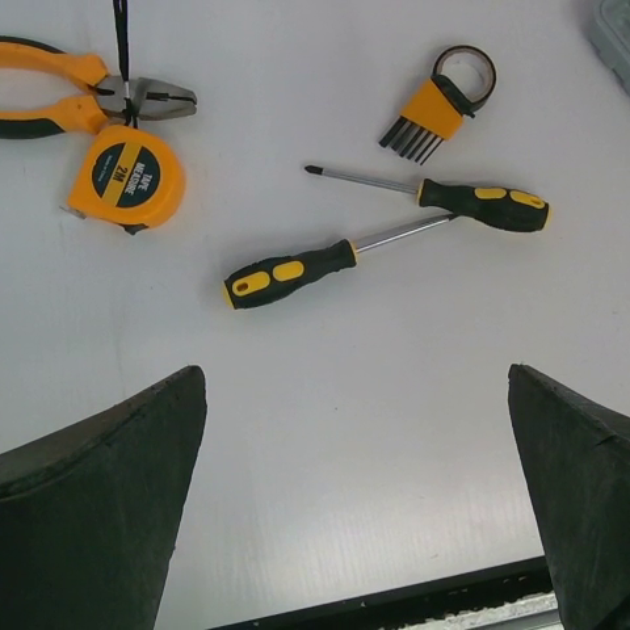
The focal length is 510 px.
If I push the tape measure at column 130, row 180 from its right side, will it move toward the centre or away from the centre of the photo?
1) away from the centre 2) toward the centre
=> 1
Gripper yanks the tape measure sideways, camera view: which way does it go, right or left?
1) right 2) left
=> 1
